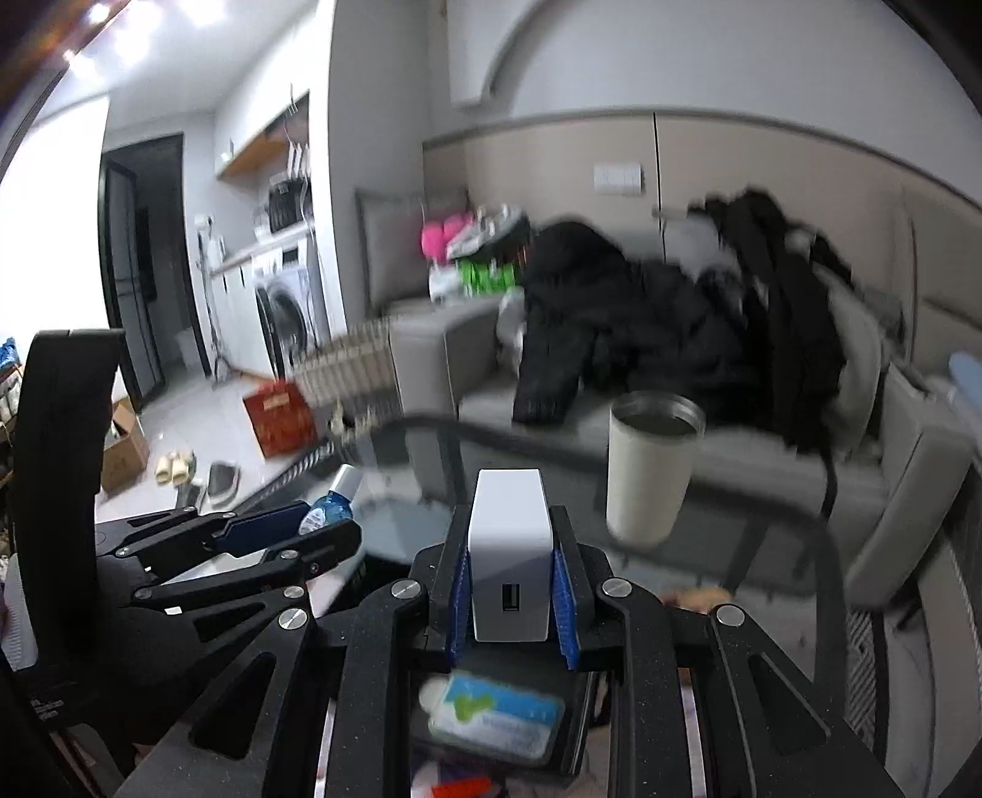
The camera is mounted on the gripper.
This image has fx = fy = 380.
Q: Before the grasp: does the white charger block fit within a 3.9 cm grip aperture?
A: yes
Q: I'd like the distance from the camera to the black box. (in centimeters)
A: about 18.3 cm
